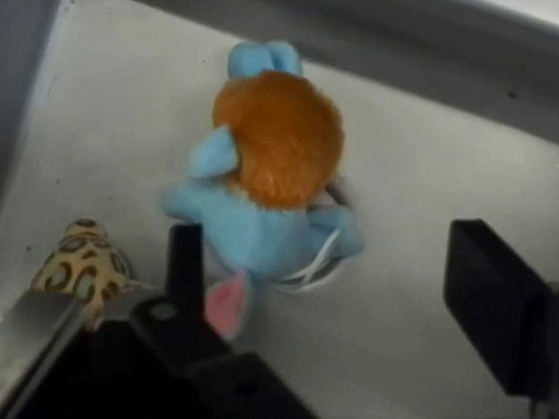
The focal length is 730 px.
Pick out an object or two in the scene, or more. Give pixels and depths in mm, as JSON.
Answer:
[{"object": "sink", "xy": [440, 140], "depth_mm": 257}, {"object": "tiger toy", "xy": [84, 270], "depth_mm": 233}]

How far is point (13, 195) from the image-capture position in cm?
26.1

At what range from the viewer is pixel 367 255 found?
0.862 ft

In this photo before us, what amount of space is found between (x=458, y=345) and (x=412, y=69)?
3.89 inches

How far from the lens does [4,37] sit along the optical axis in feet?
0.725

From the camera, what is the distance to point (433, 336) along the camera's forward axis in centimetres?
26.6

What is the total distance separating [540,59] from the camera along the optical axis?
214mm

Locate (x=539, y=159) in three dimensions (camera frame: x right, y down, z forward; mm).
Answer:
(88, -17, 257)

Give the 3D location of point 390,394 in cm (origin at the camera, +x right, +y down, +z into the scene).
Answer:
(3.9, 6.7, 26.9)

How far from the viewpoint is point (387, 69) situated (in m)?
0.254

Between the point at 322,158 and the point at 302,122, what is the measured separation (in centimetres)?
1.3

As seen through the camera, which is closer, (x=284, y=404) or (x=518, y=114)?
(x=284, y=404)

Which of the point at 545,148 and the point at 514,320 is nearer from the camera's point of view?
the point at 514,320

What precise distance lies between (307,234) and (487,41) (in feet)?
0.262

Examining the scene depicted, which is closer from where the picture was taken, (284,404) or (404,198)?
(284,404)

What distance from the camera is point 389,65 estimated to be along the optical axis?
25.3 cm

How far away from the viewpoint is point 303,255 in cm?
23.9

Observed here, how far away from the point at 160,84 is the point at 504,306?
156 millimetres
